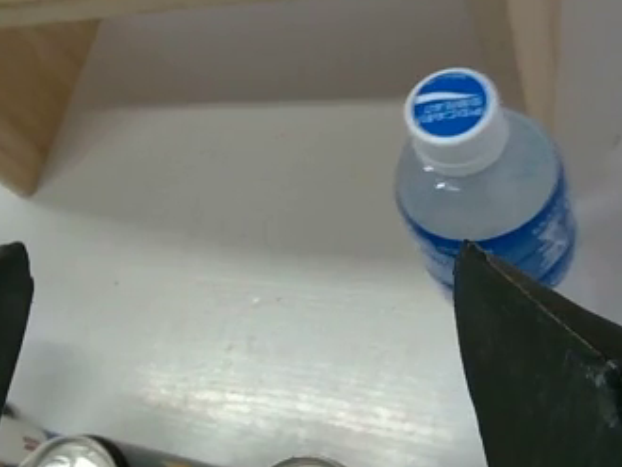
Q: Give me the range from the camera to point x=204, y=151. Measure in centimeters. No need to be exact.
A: About 53 cm.
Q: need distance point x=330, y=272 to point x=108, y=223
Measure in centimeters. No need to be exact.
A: About 18 cm.
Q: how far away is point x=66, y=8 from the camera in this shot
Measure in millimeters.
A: About 323 mm.
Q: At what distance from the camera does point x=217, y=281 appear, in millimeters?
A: About 485 mm.
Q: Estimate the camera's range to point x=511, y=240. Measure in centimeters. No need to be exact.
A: About 26 cm.
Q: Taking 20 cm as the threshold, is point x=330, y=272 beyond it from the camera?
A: Yes.
